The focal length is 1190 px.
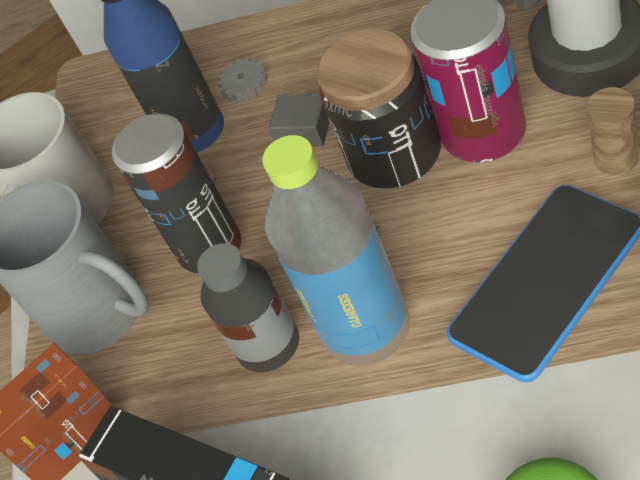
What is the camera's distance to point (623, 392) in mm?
762

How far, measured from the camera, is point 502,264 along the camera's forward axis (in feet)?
2.731

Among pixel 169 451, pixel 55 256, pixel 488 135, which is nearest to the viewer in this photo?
pixel 169 451

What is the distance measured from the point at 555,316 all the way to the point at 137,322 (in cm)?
31.4

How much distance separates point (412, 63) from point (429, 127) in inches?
2.32

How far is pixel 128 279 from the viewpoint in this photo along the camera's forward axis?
825mm

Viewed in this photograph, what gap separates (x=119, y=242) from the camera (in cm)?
95.3

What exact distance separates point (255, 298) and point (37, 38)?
1.442m

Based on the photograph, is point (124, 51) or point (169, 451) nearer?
point (169, 451)

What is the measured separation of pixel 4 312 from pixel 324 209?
158.1cm

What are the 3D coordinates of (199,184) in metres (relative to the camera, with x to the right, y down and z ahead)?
(-0.085, -0.039, 0.842)

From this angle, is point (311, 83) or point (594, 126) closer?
point (594, 126)

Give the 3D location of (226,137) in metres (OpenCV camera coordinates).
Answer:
(-0.078, -0.085, 0.989)

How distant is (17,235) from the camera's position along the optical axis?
0.880 metres

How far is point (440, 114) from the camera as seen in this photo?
34.20 inches

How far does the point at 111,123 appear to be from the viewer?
3.400ft

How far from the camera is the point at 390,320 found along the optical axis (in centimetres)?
80.0
